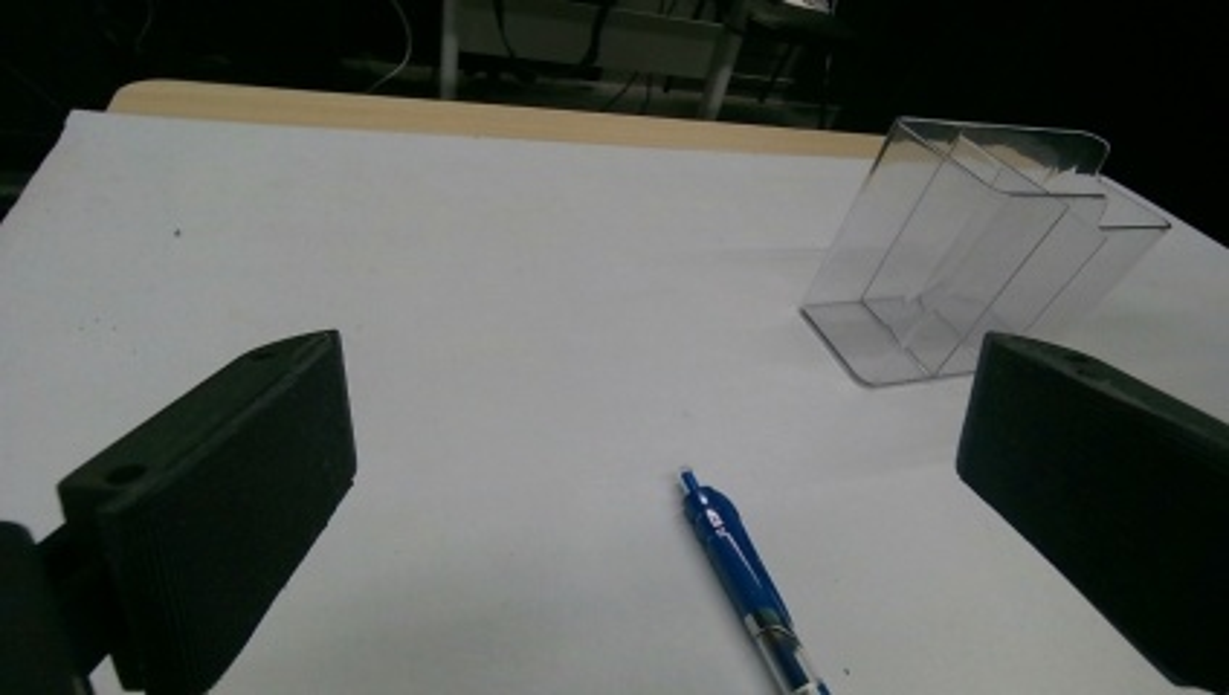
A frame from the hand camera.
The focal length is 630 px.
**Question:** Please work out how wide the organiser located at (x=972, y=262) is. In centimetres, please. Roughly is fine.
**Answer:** 16 centimetres

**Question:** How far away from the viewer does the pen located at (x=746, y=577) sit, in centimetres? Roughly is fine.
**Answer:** 19 centimetres

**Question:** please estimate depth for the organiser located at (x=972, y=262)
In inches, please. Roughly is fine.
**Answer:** 10 inches

